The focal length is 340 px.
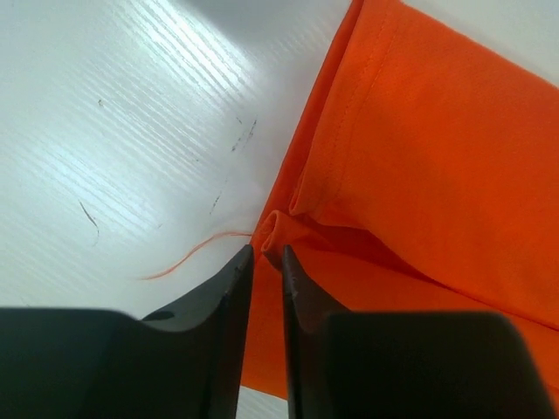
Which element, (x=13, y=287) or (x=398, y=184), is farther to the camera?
(x=13, y=287)

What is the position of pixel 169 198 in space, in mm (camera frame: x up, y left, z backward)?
(7, 58, -182)

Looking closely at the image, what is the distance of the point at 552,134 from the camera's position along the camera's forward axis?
6.96 inches

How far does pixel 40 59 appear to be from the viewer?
16.0 cm

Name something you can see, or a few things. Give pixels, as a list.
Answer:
- loose orange thread (188, 256)

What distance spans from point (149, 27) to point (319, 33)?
3.13 inches

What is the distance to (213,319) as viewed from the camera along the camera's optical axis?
2.86 inches

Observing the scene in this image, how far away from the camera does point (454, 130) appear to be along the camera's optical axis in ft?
0.55

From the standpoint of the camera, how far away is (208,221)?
0.19m

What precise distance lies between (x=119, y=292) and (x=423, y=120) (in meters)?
0.19

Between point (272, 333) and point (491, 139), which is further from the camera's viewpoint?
point (272, 333)

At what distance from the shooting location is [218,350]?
67mm

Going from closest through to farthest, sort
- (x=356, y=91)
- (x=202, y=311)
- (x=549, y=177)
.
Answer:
(x=202, y=311), (x=356, y=91), (x=549, y=177)

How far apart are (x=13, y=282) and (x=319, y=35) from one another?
0.693ft

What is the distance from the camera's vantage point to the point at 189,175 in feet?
0.59

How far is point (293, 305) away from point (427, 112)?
0.415 feet

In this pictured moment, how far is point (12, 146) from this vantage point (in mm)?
170

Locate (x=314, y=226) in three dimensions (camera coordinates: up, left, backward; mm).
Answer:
(-7, -17, -173)
